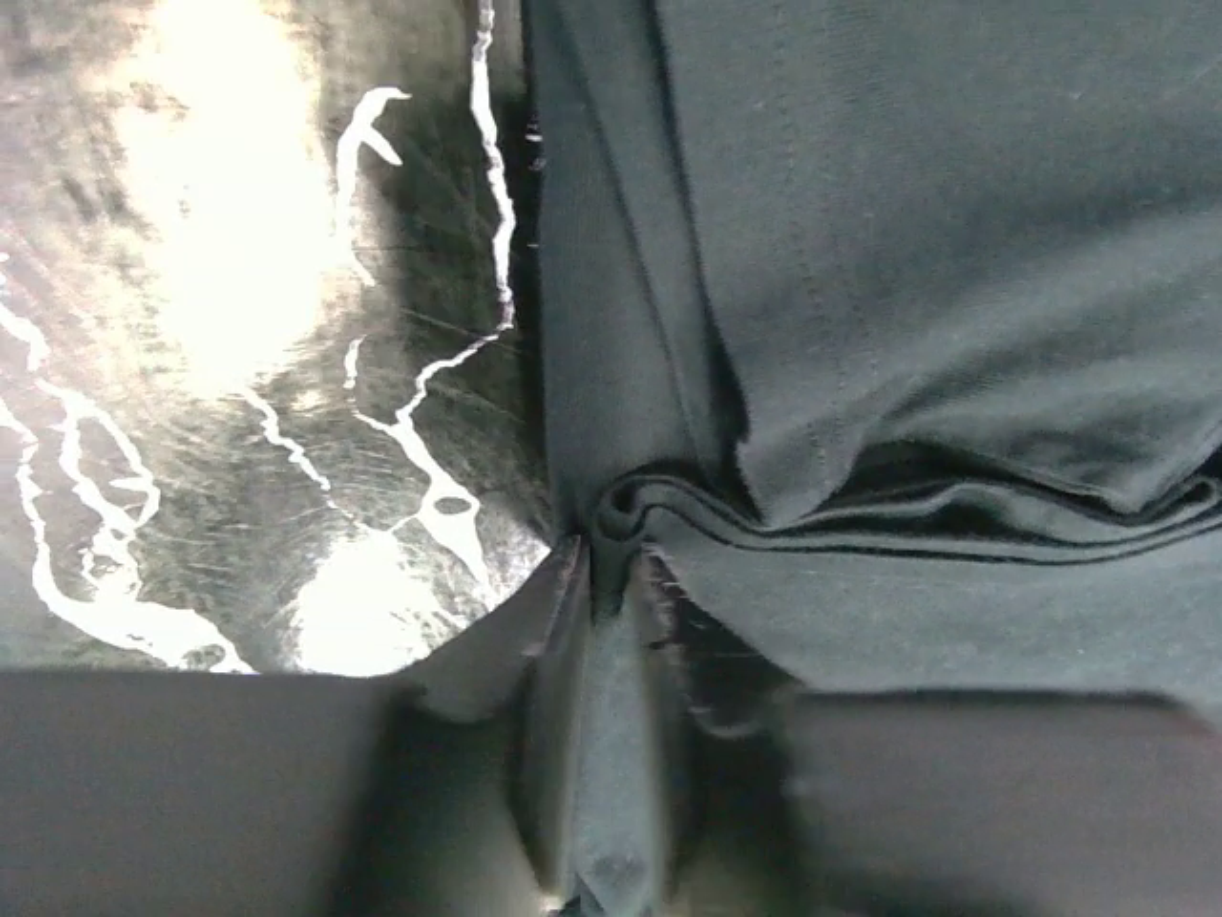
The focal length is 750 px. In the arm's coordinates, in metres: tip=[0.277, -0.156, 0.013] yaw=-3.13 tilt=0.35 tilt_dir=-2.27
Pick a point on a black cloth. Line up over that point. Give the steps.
Black cloth: at (881, 256)
Going straight down, the gripper lands at: (604, 561)
Offset right in the image ≈ 0.048 m
Offset up in the image ≈ 0.058 m
Image right, in the arm's axes = (cos(yaw), sin(yaw)) = (cos(-3.13), sin(-3.13)) = (-1.000, -0.012)
Image up, in the arm's axes = (-sin(yaw), cos(yaw)) = (0.012, -1.000)
Move = offset right × image right + offset up × image up = 0.048 × (-1.000, -0.012) + 0.058 × (0.012, -1.000) = (-0.047, -0.059) m
Goal = tip + move = (0.277, -0.156) + (-0.047, -0.059) = (0.230, -0.215) m
Distance to move = √((-0.047)² + (-0.059)²) = 0.075 m
Lined up already (within 0.02 m)? 0.075 ≥ 0.02, so no
